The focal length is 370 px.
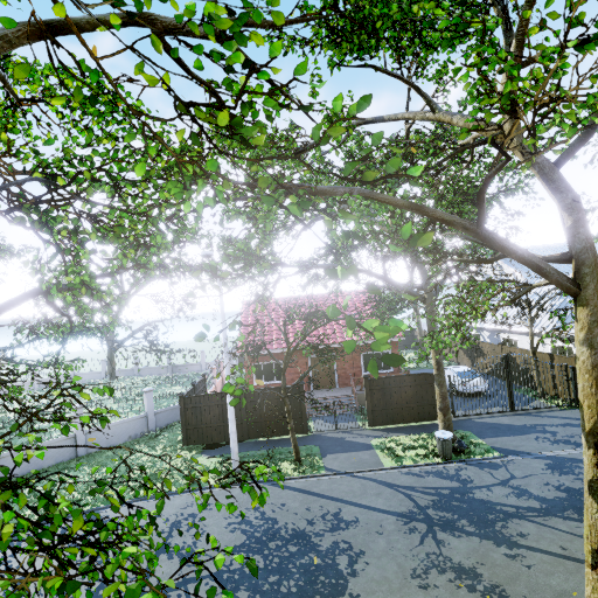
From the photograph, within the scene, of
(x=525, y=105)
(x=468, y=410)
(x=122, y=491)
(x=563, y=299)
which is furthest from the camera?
(x=563, y=299)

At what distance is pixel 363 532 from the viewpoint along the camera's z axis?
10725mm

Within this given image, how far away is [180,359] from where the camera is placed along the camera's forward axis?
57399mm

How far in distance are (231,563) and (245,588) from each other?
39.9 inches

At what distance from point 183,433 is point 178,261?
10800 millimetres

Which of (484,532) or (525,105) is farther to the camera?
(484,532)

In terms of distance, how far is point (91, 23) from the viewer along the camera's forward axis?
4.78 m

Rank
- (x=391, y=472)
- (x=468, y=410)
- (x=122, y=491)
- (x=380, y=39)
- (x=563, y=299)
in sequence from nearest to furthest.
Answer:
(x=122, y=491), (x=380, y=39), (x=391, y=472), (x=468, y=410), (x=563, y=299)

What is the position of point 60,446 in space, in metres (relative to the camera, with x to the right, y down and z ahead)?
(-2.91, 1.79, 4.47)

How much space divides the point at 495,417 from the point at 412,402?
4102 millimetres

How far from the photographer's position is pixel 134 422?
20.5m

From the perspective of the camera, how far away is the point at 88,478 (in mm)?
15576

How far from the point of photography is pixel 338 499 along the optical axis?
12599mm

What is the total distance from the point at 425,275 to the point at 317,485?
980 cm

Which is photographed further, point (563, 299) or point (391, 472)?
point (563, 299)

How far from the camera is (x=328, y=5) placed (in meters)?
6.80

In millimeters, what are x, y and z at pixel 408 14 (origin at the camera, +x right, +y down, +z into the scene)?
(1901, -4988, 6529)

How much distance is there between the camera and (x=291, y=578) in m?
9.13

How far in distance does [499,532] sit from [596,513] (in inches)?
181

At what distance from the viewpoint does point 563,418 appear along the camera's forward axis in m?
18.0

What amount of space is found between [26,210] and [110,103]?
8.25 feet

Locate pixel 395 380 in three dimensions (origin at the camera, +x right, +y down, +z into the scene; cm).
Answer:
(474, 402, 1881)
